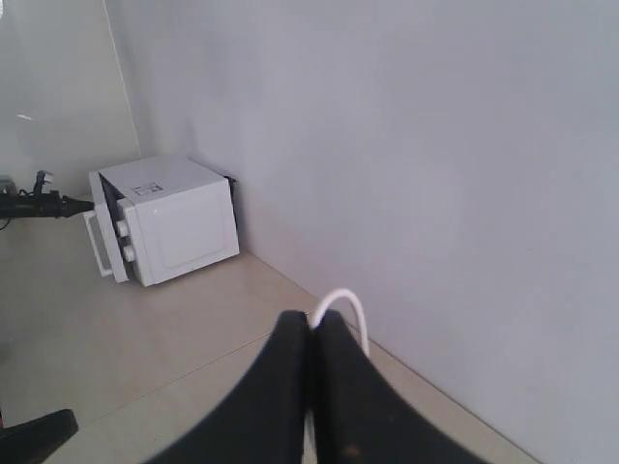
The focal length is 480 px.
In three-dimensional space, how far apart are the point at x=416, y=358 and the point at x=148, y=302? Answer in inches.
Approximately 29.9 in

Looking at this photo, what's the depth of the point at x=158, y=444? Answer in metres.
Approximately 0.882 m

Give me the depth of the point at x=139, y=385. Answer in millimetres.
Approximately 1031 mm

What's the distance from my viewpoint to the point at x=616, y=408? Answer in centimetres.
Approximately 63.2 cm

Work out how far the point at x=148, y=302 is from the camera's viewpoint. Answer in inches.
Approximately 52.6 in

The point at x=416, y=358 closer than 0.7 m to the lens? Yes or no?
No

